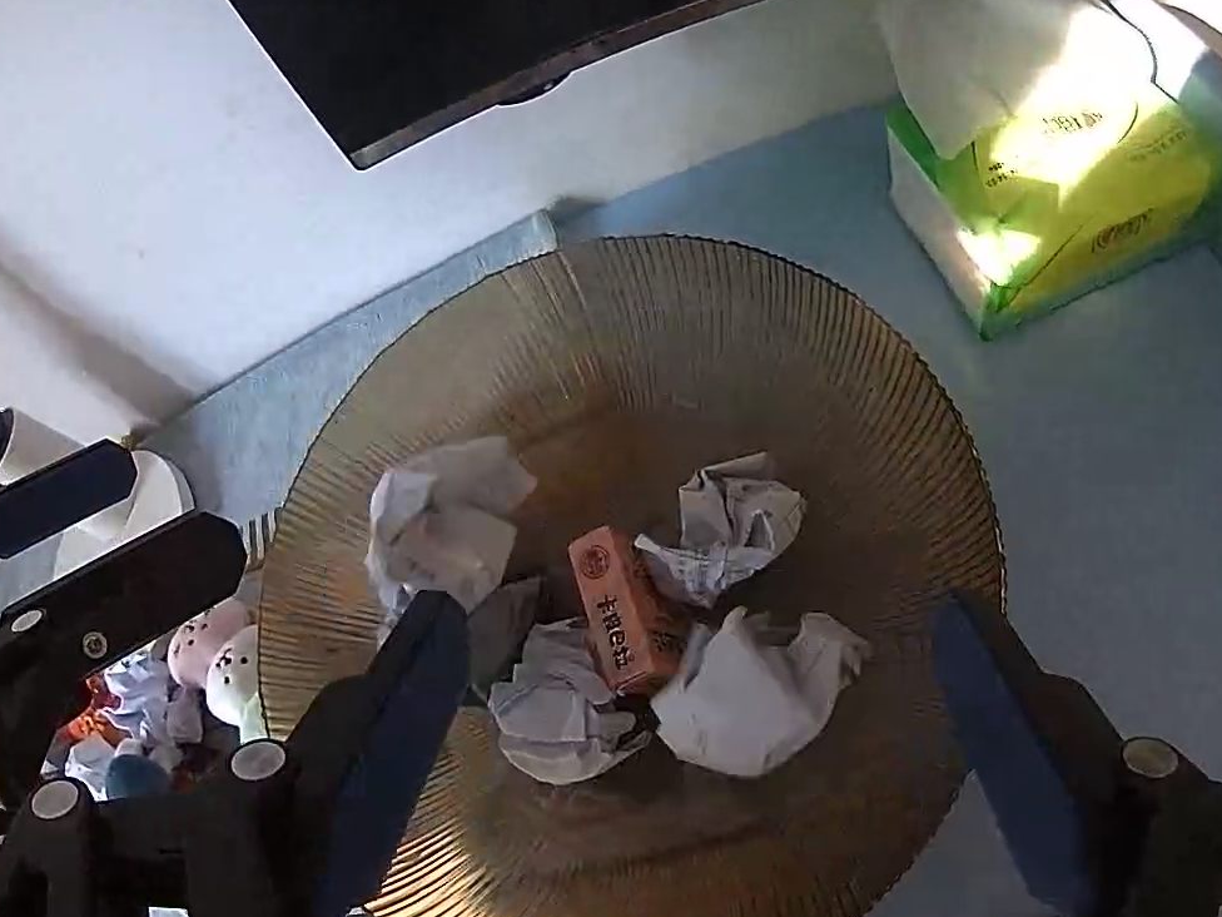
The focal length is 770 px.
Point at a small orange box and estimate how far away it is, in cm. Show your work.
Pixel: (635, 628)
Endpoints: (587, 624), (659, 596)
Size in pixels = √((659 - 587)² + (624 - 596)²) = 77 px
Actual size ≈ 2.6 cm
Distance = focal length · actual size / size in pixels = 770 · 2.6 / 77 = 26.0 cm
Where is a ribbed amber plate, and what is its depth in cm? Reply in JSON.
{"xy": [656, 356], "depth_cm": 31.0}
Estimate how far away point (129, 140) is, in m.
0.269
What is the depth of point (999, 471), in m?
0.286
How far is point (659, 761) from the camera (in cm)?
26.4
